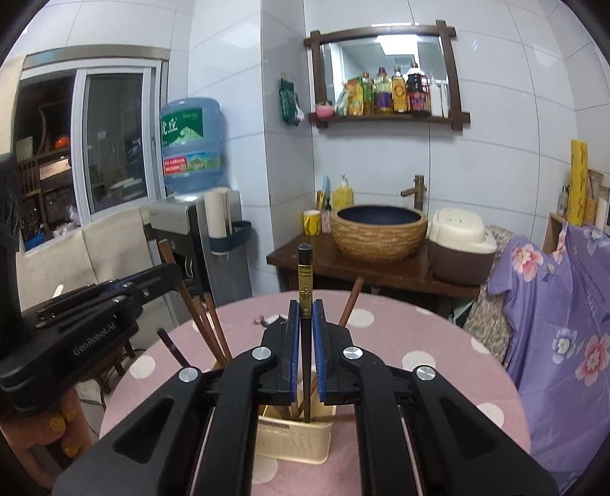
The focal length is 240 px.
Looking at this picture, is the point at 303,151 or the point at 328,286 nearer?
the point at 328,286

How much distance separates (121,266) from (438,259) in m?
1.202

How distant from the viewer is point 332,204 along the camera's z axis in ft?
3.727

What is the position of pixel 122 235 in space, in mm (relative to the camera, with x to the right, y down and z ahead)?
(-783, -52, 798)

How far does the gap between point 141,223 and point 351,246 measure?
2.960 ft

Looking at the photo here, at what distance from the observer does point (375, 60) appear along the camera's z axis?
840mm

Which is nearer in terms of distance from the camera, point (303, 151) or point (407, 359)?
point (407, 359)

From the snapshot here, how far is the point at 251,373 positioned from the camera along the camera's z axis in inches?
2.65

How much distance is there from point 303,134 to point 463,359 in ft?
3.598

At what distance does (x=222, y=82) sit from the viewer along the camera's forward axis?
2.661 ft

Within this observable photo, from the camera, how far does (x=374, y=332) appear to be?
48.6 cm

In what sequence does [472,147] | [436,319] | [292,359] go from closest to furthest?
[292,359]
[436,319]
[472,147]

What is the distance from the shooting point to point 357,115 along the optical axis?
36.01 inches

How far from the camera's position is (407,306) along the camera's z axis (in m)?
0.560

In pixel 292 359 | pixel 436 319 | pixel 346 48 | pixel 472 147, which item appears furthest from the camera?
pixel 346 48

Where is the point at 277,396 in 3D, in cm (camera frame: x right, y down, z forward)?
(-0.9, 4.6, 6.3)

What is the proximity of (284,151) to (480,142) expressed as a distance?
89.3cm

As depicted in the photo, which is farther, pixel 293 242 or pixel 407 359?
pixel 293 242

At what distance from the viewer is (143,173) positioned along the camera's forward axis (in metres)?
0.897

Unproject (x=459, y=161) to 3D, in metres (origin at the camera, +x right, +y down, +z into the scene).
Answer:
(0.695, -0.389, 0.848)

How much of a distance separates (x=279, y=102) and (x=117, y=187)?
2.680 feet

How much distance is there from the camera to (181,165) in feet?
2.501

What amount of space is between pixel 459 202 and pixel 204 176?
1.107 meters
